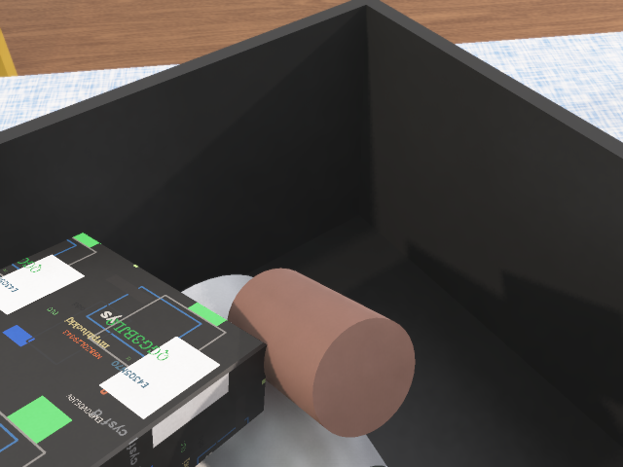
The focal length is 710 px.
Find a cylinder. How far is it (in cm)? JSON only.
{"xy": [326, 350], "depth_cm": 17.8}
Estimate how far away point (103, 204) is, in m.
0.266
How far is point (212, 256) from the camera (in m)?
0.320
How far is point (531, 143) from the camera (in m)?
0.245
